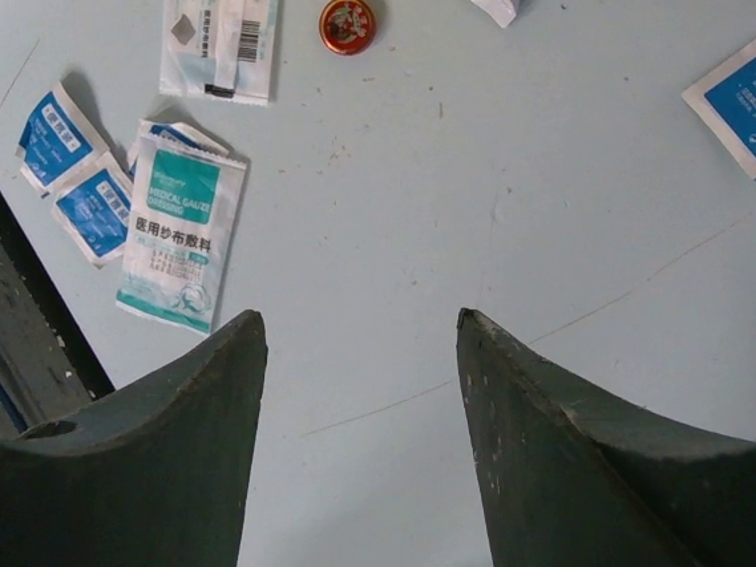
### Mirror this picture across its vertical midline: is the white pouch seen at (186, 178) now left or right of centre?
right

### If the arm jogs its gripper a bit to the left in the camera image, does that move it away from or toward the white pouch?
toward

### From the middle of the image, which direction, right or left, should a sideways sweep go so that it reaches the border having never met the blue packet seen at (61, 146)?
right

